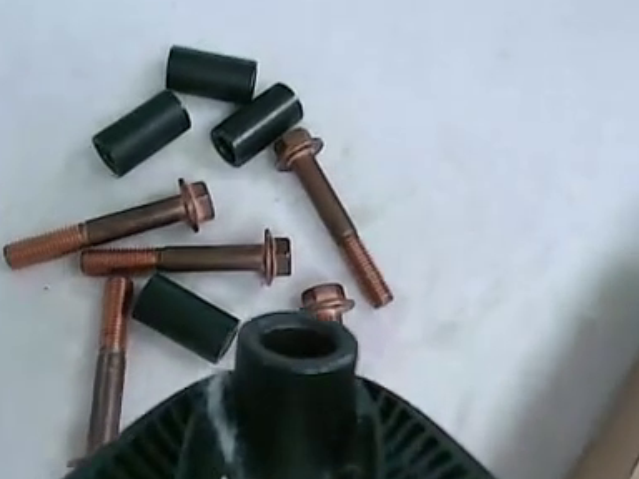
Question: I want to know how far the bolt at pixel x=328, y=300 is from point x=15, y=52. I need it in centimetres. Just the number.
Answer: 16.0

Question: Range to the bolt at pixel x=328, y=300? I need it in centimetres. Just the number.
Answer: 27.5

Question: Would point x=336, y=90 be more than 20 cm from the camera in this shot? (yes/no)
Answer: yes

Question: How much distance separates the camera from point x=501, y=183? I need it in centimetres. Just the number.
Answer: 31.2

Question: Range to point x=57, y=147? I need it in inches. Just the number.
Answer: 11.5

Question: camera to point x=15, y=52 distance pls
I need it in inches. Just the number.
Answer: 12.0

